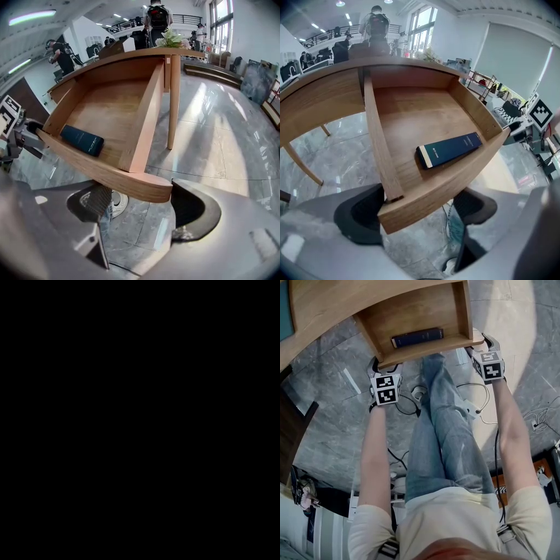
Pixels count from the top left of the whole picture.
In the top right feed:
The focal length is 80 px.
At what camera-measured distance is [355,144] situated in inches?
18.20

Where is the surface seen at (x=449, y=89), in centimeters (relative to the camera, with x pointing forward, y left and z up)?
(32.3, -13.2, 22.1)

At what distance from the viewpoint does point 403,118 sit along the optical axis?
0.19 meters

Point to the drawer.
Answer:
(404, 126)

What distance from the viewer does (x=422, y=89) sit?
10.58 inches

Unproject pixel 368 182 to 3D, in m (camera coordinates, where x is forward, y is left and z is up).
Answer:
(0.343, 0.255, -0.212)

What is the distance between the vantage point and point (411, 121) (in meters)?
0.19

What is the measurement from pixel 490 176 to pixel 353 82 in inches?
32.41

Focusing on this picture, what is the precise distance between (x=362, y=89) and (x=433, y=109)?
0.20 m

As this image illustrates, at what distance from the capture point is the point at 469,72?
1.72 m

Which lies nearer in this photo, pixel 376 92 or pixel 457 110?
pixel 376 92

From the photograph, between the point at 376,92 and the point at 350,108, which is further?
the point at 376,92

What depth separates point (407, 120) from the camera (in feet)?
0.61

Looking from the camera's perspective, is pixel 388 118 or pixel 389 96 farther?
pixel 389 96

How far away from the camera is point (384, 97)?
0.660ft

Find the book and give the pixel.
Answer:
(450,149)

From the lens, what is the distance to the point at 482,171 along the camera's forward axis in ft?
1.53

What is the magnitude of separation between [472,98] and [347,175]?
68.0 cm

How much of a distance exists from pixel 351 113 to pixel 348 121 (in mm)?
613
